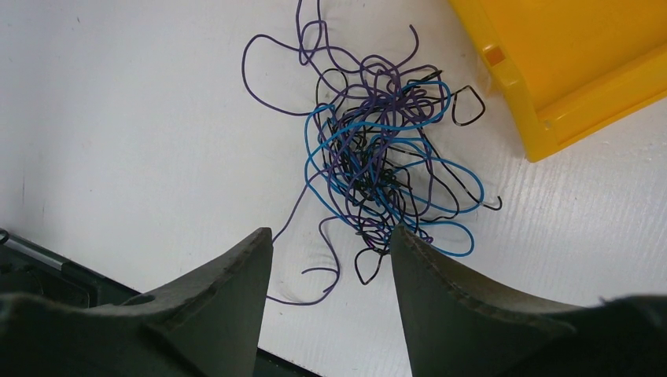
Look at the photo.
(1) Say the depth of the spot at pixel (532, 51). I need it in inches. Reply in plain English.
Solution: The camera is separated from the spot at pixel (532, 51) by 8.5 inches.
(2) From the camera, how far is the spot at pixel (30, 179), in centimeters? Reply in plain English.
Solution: The estimated depth of the spot at pixel (30, 179) from the camera is 42.0 centimeters.
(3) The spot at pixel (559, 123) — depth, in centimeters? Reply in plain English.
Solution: In camera coordinates, the spot at pixel (559, 123) has a depth of 17.9 centimeters.
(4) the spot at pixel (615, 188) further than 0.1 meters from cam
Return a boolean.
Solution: true
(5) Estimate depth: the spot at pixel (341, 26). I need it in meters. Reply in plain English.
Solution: In camera coordinates, the spot at pixel (341, 26) has a depth of 0.260 meters.
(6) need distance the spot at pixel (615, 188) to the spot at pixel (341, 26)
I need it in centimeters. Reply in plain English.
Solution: The distance separating the spot at pixel (615, 188) and the spot at pixel (341, 26) is roughly 21.6 centimeters.
